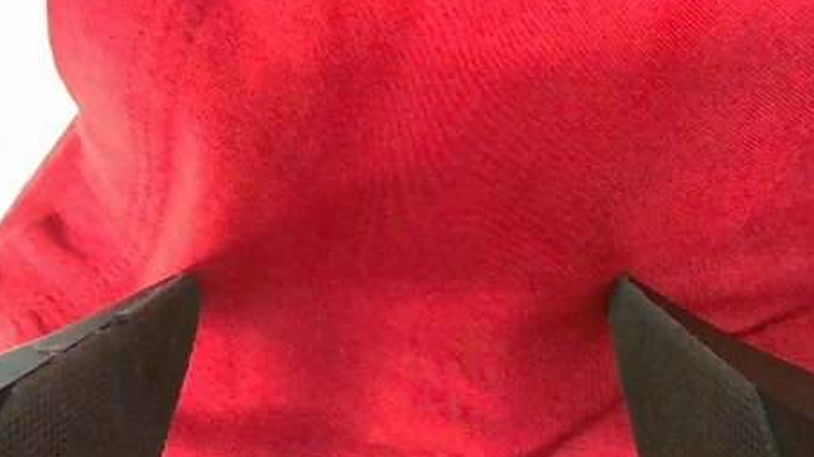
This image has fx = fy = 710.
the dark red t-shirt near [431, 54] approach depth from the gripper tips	1in
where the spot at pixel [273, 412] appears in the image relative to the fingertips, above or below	below
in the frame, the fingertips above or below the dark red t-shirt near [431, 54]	below
